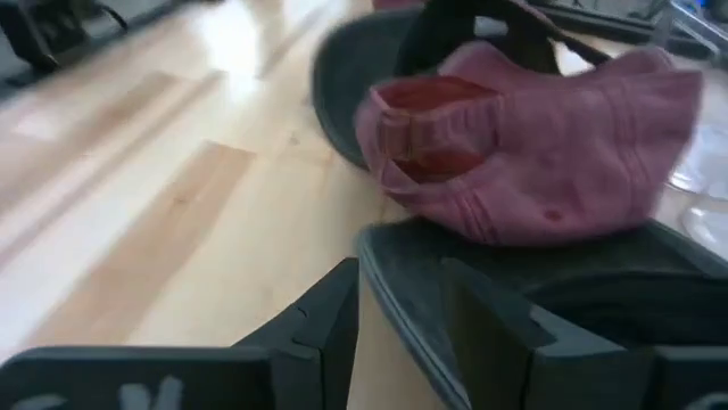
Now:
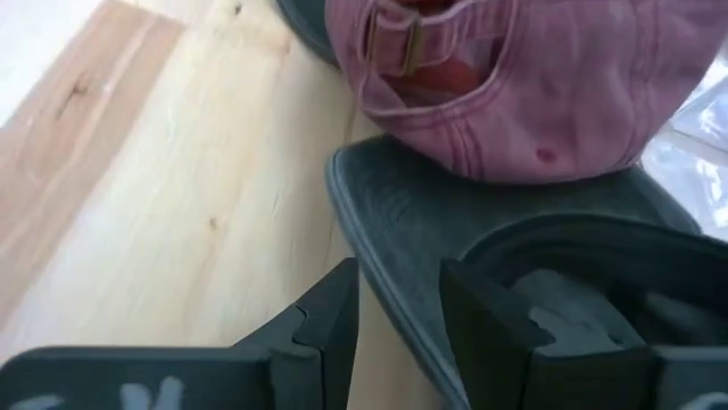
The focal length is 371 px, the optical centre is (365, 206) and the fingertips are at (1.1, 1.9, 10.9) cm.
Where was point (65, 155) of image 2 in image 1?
[164, 243]
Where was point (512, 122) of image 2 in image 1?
[516, 191]
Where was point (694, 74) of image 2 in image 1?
[680, 136]
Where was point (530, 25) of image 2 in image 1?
[517, 116]
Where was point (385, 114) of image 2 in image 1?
[401, 192]
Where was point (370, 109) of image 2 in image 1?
[388, 189]
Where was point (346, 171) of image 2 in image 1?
[372, 240]
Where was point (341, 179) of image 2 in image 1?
[368, 246]
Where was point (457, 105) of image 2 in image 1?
[462, 179]
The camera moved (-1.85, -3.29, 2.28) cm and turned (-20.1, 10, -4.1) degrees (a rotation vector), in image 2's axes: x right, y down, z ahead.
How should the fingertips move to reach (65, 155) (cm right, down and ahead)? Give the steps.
Match in image 1: (164, 243)
Lens distortion: small
Corrected for the turn = (164, 243) rotated by (20.1, -10, 4.1) degrees = (63, 87)
Shift in y = 87 - 155 = -68 px
Pixels from centre = 87 - 206 = -119 px
Depth = (focal length × move down - pixels from centre × move ahead) / shift = (371 × (-3.29) - (-119) × 2.28) / (-68) = (-1220.59 - (-271.32)) / (-68) = -949.27 / (-68) = 14.0 cm
Right of the camera ≈ -11.5 cm
Down from the camera ≈ -2.0 cm
From the fingertips = (right, down, depth) - fingertips = (-11.5, -2.0, 14.0) - (1.1, 1.9, 10.9) = (-12.6, -3.9, 3.1) cm
Between the fingers? no
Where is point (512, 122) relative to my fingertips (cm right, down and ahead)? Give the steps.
Match in image 1: (516, 191)
Lens distortion: small
Corrected for the turn = (516, 191) rotated by (20.1, -10, 4.1) degrees = (458, 67)
Shift in y = 67 - 122 = -55 px
Pixels from centre = 67 - 206 = -139 px
Depth = (focal length × move down - pixels from centre × move ahead) / shift = (371 × (-3.29) - (-139) × 2.28) / (-55) = (-1220.59 - (-316.92)) / (-55) = -903.67 / (-55) = 16.4 cm
Right of the camera = (x - centre x) × depth / focal length = (512 - 365) × 16.4 / 371 = 6.5 cm
Down from the camera = (y - centre y) × depth / focal length = (122 - 206) × 16.4 / 371 = -3.7 cm
From the fingertips = (right, down, depth) - fingertips = (6.5, -3.7, 16.4) - (1.1, 1.9, 10.9) = (5.4, -5.6, 5.5) cm
Between the fingers? no
